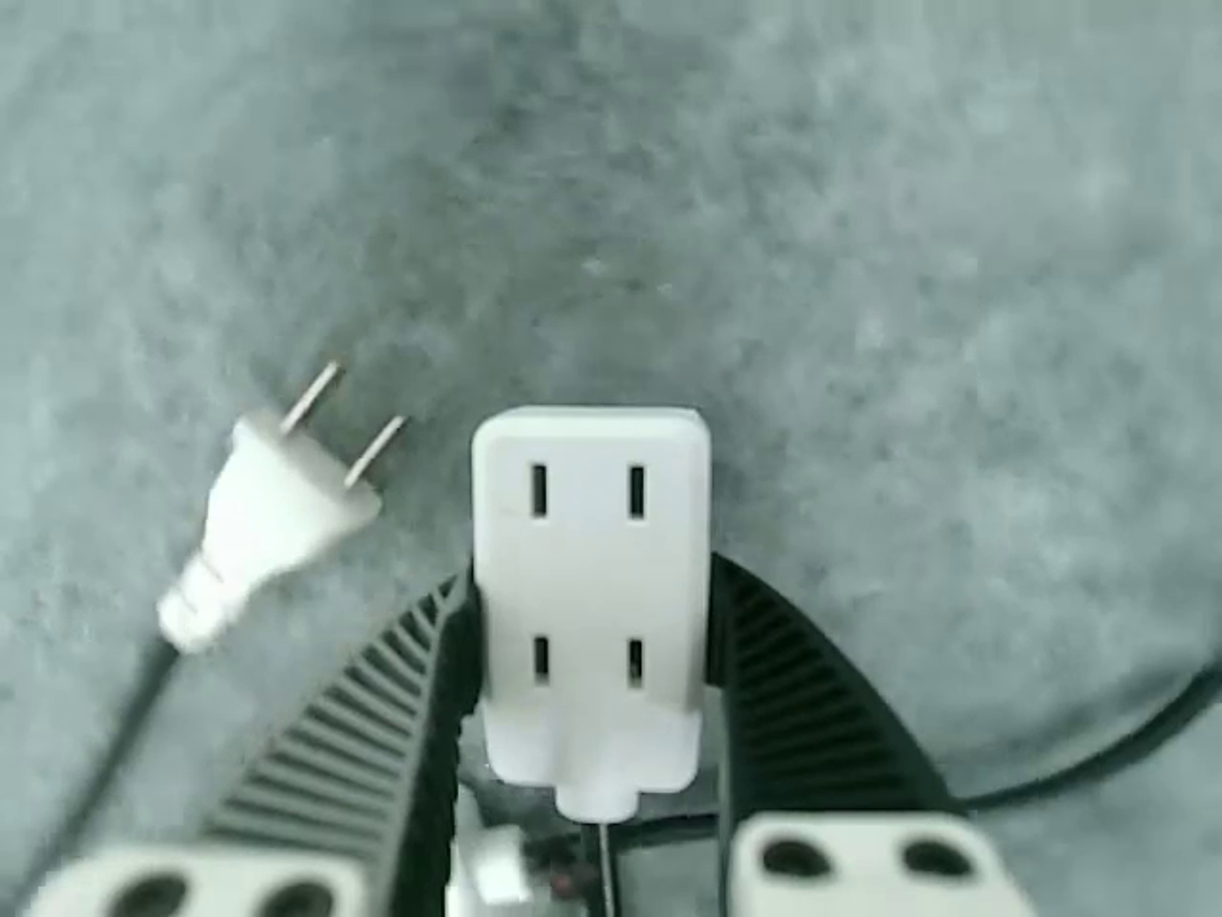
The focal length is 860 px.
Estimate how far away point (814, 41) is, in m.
0.122
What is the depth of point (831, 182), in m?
0.125
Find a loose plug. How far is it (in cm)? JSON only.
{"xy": [289, 505], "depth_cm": 14.3}
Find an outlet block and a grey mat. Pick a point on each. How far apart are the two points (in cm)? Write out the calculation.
Outlet block: pixel (589, 545), depth ≈ 11.1 cm
Grey mat: pixel (917, 230), depth ≈ 12.4 cm
Gap across the image ≈ 6.4 cm
Depth gap = 12.4 - 11.1 = 1.3 cm
Distance = √(gap across the image² + depth gap²) = √(6.4² + 1.3²) = 6.5 cm
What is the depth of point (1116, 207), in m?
0.121
